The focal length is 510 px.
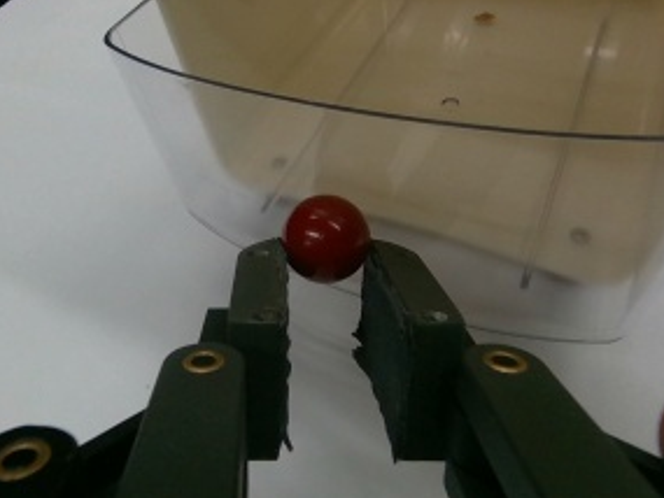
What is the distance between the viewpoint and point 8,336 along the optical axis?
166mm

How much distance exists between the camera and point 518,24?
0.770 feet

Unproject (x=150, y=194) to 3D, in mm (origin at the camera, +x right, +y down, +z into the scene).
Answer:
(-74, -22, 199)

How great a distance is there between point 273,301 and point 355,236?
0.030 meters

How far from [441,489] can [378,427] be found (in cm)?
2.1

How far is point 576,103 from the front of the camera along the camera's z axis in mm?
202

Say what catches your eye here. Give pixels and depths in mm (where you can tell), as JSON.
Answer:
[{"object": "red knob", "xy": [327, 238], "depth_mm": 101}, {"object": "clear plastic drawer", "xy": [443, 147]}]

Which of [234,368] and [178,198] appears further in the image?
[178,198]

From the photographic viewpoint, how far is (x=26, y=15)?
31.2 cm

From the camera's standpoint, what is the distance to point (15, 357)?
0.161 meters

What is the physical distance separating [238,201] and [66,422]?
0.093 metres

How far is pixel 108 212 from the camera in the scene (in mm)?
195

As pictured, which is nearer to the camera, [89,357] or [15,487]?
[15,487]

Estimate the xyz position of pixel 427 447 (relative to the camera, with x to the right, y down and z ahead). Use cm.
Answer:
(1.5, 3.1, 8.0)

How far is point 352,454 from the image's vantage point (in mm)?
132

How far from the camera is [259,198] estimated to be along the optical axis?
182mm

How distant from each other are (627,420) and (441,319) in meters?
0.084

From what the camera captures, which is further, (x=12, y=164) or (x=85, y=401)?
(x=12, y=164)
